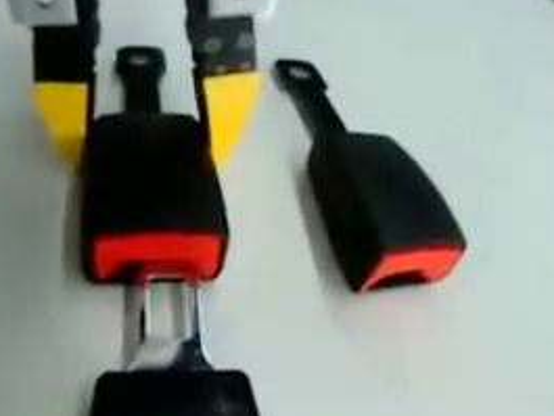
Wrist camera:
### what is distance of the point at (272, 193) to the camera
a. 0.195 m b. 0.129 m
a

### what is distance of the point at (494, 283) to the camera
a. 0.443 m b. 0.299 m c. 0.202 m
c

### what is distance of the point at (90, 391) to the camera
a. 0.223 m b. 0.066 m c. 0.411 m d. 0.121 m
d

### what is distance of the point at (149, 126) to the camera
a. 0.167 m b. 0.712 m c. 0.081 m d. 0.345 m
a

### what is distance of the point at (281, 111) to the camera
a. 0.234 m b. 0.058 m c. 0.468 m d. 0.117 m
a

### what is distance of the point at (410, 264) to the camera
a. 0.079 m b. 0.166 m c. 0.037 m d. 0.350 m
b

